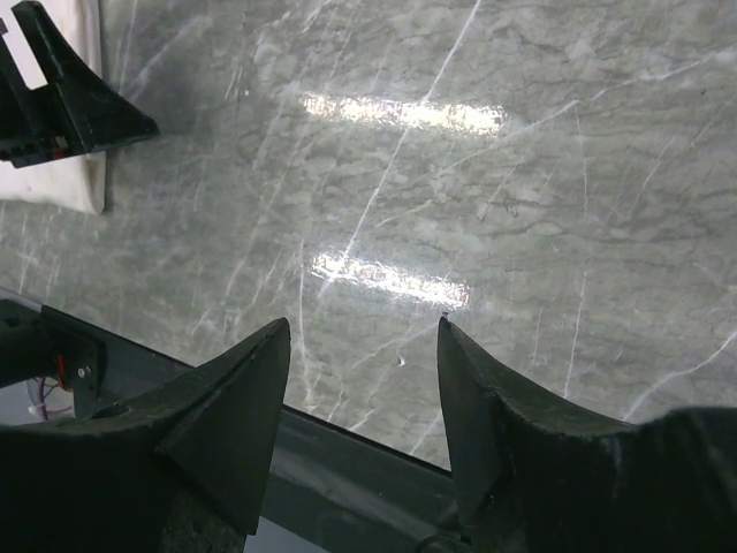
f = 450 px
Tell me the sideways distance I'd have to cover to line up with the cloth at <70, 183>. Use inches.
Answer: 11.8 inches left.
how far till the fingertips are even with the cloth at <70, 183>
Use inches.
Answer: 10.5 inches.
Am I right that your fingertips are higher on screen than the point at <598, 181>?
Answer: No.
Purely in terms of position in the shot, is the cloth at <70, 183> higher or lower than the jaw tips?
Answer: Higher.
